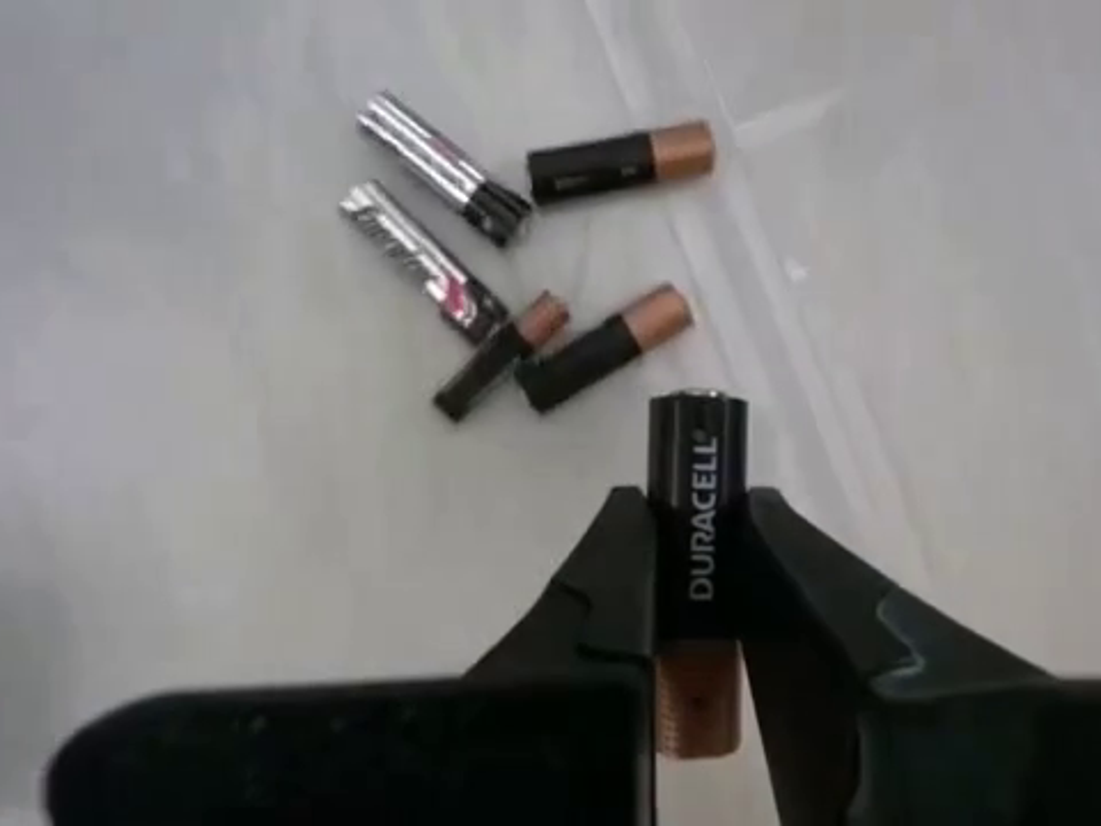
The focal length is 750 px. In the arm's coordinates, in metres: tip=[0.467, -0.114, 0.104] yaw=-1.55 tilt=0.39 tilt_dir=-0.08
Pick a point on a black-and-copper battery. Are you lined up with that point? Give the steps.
Black-and-copper battery: at (686, 526)
Where the gripper would land: (664, 490)
Gap right in the image ≈ -0.005 m (as if seen from straight overhead; perspective puts the point's pixel right of the landing spot)
Gap up in the image ≈ 0.004 m
Image right, in the arm's axes = (cos(yaw), sin(yaw)) = (cos(-1.55), sin(-1.55)) = (0.021, -1.000)
Image up, in the arm's axes = (-sin(yaw), cos(yaw)) = (1.000, 0.021)
Move = gap right · image right + gap up · image up = -0.005 · (0.021, -1.000) + 0.004 · (1.000, 0.021) = (0.004, 0.005) m
Goal = tip + move = (0.467, -0.114) + (0.004, 0.005) = (0.471, -0.109) m
Length of the move = √(0.004² + 0.005²) = 0.006 m
Lined up (within 0.02 m)? 0.006 < 0.02, so yes
